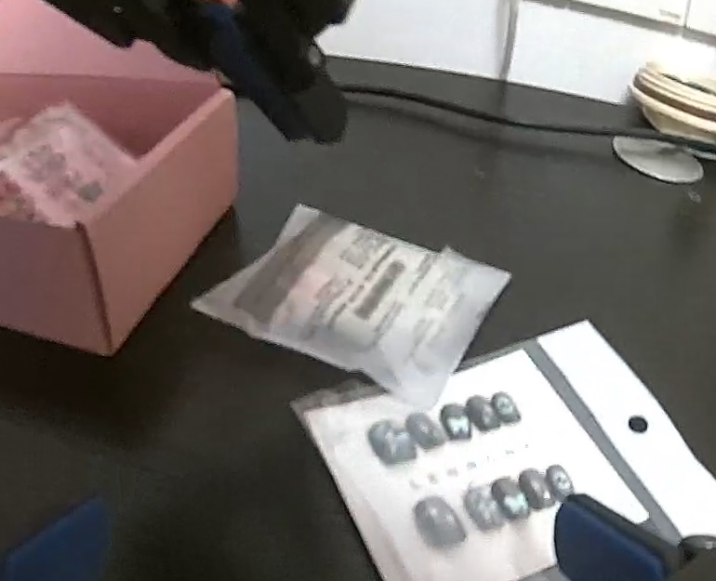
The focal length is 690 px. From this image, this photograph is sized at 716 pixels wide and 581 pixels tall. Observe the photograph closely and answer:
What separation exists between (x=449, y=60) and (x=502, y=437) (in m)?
0.353

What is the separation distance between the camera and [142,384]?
227mm

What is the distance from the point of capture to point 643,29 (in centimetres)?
43.7

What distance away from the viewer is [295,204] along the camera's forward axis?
12.68 inches

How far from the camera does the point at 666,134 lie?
0.388m

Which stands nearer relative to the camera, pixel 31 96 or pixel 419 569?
pixel 419 569

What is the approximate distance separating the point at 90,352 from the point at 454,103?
26.6cm

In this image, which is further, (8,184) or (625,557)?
(8,184)

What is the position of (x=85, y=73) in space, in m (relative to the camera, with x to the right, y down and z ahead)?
(-0.129, -0.105, 0.299)

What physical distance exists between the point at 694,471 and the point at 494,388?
7.7 cm

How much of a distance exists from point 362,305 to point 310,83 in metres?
0.106

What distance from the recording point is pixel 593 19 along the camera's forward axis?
1.457 feet

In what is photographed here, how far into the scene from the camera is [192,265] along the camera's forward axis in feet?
0.923

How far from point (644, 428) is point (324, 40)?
1.279 feet

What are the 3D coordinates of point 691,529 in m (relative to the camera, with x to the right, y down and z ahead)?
(0.106, 0.073, 0.189)

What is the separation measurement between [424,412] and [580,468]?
5.5 cm

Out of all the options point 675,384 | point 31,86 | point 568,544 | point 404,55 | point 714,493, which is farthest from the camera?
point 404,55

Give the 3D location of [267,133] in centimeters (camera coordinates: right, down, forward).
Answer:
(-5.1, -8.9, 38.1)

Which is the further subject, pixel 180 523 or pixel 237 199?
pixel 237 199

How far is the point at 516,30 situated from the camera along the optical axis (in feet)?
1.522

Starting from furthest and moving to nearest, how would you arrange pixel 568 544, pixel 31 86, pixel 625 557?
pixel 31 86
pixel 568 544
pixel 625 557

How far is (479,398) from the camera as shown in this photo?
0.229 metres

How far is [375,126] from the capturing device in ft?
1.289
